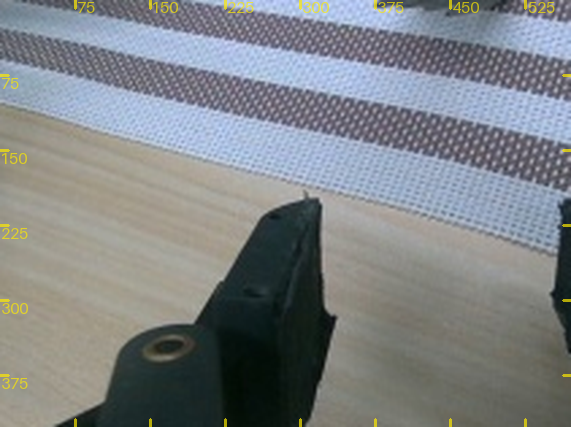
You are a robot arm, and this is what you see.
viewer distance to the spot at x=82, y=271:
157 mm.
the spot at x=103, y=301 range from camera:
150 mm.
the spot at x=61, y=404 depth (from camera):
143 mm.
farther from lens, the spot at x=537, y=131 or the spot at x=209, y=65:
The spot at x=209, y=65.
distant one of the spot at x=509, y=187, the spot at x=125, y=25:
The spot at x=125, y=25.
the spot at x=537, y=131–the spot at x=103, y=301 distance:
110 mm.
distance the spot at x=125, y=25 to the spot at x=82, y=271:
80 mm.
